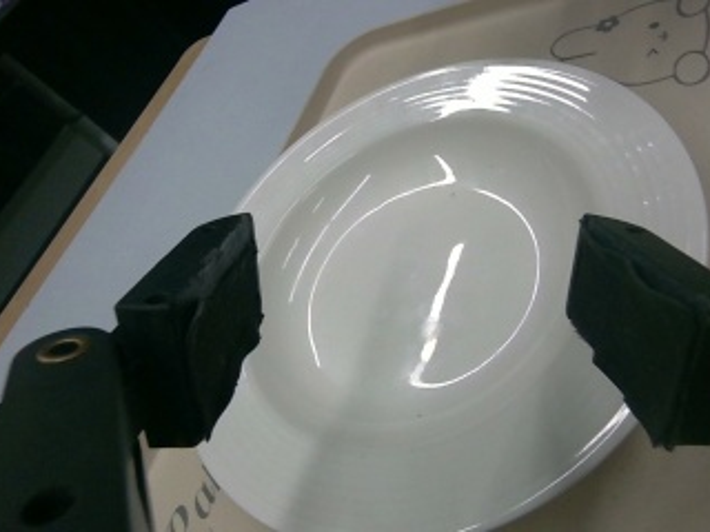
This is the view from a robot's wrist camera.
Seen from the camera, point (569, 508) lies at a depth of 139 millimetres.
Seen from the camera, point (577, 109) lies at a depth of 181 millimetres.
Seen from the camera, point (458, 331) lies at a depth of 190 millimetres.
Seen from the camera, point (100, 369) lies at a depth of 70 millimetres.
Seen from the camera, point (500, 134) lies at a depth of 210 millimetres.
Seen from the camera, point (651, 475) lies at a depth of 133 millimetres.
